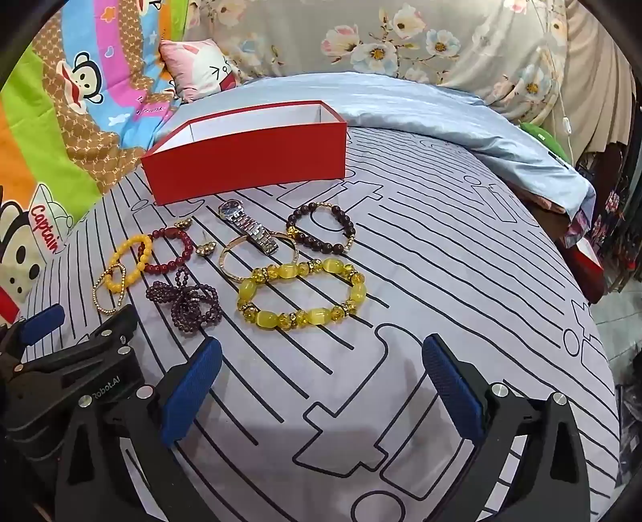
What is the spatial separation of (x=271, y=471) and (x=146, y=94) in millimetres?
907

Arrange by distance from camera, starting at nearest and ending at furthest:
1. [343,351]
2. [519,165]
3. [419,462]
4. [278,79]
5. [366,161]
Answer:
[419,462]
[343,351]
[366,161]
[519,165]
[278,79]

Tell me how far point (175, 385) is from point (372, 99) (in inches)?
26.71

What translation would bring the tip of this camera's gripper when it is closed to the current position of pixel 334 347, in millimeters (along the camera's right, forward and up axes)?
(6, 7, -7)

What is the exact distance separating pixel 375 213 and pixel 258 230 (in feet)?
0.35

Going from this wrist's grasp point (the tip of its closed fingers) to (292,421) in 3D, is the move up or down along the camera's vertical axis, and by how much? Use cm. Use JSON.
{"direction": "down", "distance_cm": 3.8}

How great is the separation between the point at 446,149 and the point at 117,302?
50.1cm

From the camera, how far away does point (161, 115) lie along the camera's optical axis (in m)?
0.46

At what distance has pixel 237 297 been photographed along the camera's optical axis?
0.16 meters

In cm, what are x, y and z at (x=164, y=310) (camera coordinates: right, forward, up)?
(-11.3, 15.2, -2.9)

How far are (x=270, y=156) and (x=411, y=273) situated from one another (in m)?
0.18

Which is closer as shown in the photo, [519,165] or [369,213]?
[369,213]

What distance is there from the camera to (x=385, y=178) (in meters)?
0.27

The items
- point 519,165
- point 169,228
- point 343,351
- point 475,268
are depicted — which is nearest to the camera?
point 343,351

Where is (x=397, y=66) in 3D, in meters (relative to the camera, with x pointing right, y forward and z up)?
(0.359, 0.846, 0.969)

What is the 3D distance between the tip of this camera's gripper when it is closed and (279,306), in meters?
0.04

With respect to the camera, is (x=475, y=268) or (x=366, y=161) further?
(x=366, y=161)

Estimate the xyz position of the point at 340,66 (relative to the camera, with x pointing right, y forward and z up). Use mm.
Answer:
(88, 885, 969)

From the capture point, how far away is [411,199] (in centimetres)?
23.7

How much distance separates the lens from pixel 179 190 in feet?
0.78

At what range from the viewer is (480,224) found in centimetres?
21.1

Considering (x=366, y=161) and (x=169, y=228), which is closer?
(x=169, y=228)

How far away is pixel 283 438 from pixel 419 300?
117 millimetres

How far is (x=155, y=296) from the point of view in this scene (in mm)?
144

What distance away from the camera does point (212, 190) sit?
0.25m

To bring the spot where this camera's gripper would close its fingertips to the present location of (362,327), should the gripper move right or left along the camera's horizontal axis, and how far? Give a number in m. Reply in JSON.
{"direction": "right", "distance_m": 0.023}

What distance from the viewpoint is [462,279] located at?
0.17m
